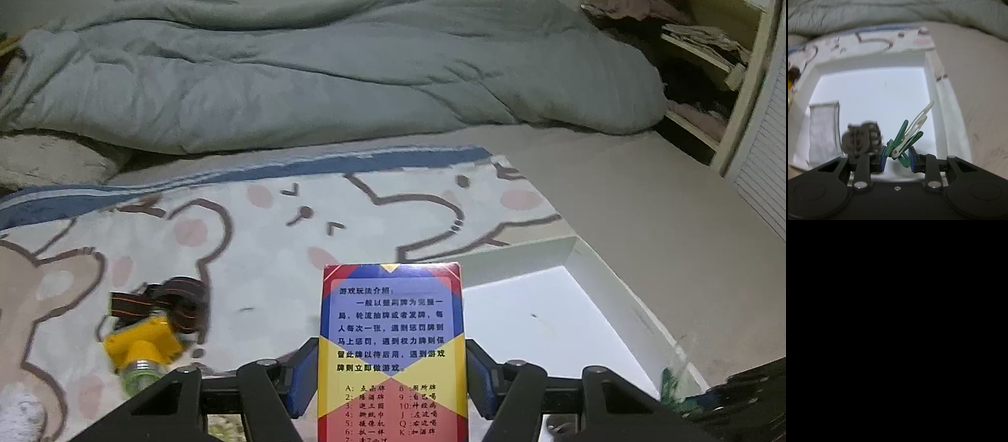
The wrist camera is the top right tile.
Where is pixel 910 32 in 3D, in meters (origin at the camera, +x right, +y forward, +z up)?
(0.048, 0.419, 0.300)

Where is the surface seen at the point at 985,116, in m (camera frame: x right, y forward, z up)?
(0.210, 0.248, -0.011)

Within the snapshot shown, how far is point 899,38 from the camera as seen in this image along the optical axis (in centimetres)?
41.2

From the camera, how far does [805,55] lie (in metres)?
0.403

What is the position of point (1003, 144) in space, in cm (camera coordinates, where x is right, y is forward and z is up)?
(24.3, 20.6, -7.4)

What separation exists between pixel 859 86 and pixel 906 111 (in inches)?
5.22

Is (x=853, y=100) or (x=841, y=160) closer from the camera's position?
(x=841, y=160)

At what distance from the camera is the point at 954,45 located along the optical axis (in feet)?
1.367

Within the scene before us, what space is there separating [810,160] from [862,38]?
431mm

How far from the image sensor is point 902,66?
0.319 metres

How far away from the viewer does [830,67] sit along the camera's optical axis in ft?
1.017

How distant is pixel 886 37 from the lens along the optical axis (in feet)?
1.367

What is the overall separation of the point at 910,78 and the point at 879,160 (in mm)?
238

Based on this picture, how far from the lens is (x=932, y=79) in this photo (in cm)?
25.0

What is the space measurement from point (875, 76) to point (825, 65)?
0.521 ft

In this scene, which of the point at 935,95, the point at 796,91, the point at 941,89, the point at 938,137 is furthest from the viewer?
the point at 796,91

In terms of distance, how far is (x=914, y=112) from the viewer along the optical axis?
24.8 centimetres

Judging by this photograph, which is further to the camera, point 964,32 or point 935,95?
point 964,32

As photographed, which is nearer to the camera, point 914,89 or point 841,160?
point 841,160

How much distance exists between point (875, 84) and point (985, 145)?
0.925 feet

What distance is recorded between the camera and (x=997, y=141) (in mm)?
212

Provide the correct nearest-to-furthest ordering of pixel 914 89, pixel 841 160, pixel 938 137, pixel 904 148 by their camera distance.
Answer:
pixel 841 160, pixel 904 148, pixel 938 137, pixel 914 89

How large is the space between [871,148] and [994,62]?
52.3 cm
